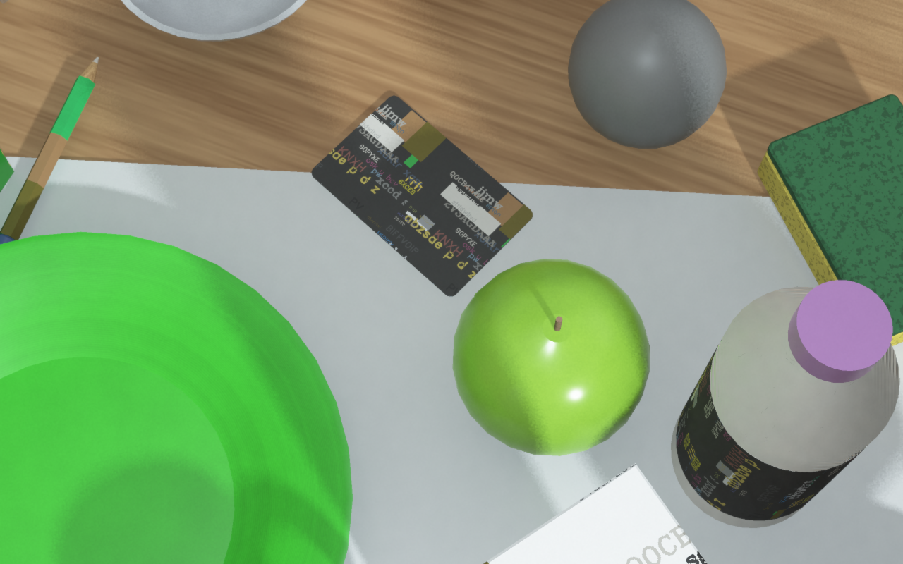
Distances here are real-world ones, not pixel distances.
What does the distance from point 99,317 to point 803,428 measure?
11.70 inches

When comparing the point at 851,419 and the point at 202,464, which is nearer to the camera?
the point at 851,419

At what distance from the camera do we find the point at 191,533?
24.19 inches

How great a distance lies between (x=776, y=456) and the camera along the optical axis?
0.52 m

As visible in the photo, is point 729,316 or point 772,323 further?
point 729,316

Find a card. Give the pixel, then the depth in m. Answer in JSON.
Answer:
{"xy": [422, 195], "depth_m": 0.670}

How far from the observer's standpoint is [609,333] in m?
0.58

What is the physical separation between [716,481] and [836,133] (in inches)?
6.63

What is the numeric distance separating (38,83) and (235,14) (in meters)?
0.09

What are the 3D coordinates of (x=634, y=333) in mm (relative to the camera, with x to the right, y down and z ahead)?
(70, 20, 587)

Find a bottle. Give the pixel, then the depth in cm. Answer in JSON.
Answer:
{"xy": [786, 402], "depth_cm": 50.2}

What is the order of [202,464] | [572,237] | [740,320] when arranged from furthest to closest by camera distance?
1. [572,237]
2. [202,464]
3. [740,320]

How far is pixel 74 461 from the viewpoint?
62.4cm

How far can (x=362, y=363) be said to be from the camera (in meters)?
0.64

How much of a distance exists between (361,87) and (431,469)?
0.590ft

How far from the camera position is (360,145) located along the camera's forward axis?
0.68 meters

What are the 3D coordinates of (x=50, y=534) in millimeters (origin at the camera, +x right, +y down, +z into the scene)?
(-161, 101, 614)

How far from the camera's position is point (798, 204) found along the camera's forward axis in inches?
25.29

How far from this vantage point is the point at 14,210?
0.66 metres
